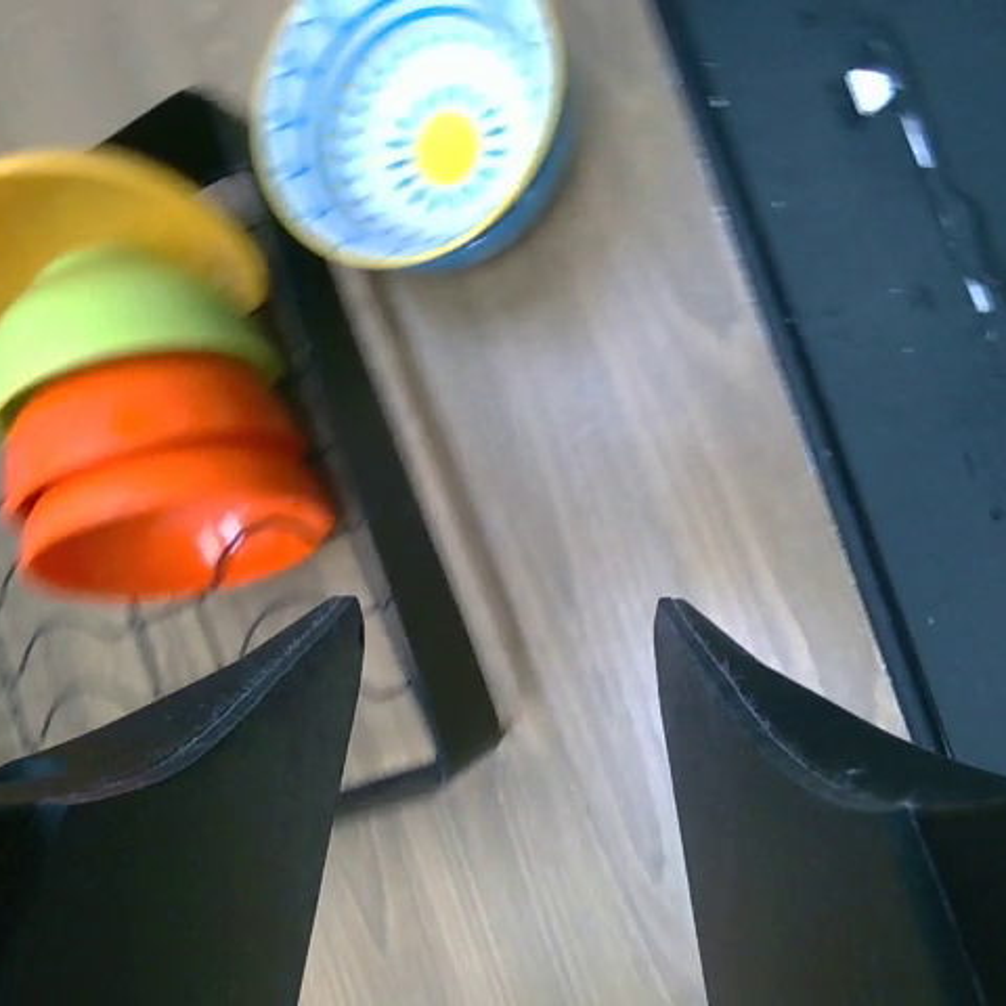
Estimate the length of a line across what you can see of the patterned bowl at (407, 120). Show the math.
Physical size ≈ 12.1 cm
Edges: (254, 134), (569, 134)
Size in pixels = 569 − 254 = 315 px
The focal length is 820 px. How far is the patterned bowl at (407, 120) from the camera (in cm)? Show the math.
Depth = focal length × physical size / size in pixels = 820 × 12.1 / 315 = 31.5 cm
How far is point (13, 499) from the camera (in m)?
0.29
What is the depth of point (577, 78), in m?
0.34
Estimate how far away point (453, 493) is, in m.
0.36
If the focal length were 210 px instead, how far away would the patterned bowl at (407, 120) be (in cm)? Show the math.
Depth = focal length × physical size / size in pixels = 210 × 12.1 / 315 = 8.1 cm
